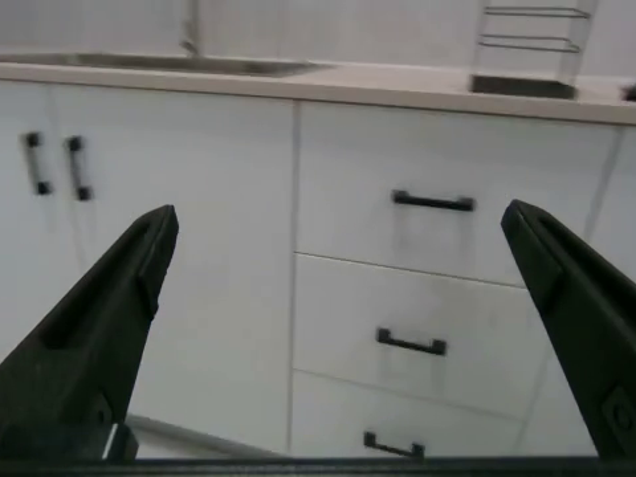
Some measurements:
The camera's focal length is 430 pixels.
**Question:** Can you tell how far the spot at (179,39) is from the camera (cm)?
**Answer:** 123.1 cm

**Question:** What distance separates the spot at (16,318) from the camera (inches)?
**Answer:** 34.7 in

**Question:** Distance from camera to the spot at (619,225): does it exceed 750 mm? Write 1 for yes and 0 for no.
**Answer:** 0

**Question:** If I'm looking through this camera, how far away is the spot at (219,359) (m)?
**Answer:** 0.764 m

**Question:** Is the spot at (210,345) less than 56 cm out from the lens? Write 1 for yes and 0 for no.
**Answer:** 0

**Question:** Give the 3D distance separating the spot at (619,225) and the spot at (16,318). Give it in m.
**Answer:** 1.052 m

